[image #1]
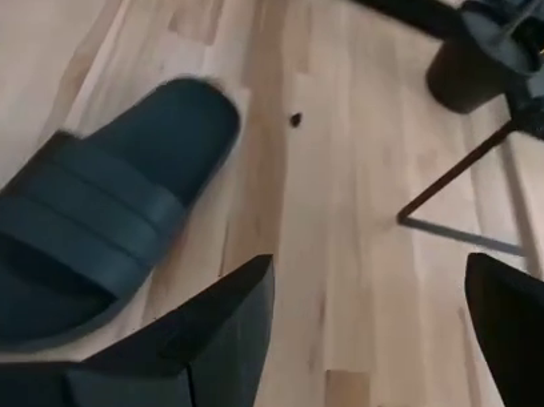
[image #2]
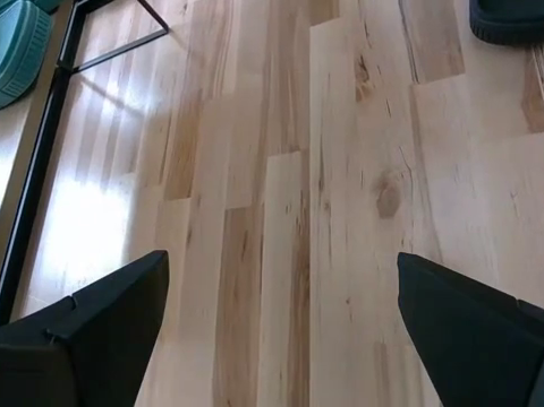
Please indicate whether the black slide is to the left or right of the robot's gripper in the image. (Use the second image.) right
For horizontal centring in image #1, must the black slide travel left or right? right
